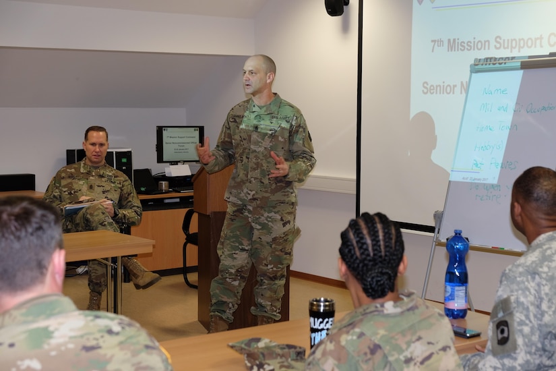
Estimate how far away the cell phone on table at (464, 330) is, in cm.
224.6
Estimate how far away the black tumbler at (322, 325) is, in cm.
176.2
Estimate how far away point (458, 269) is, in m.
2.434
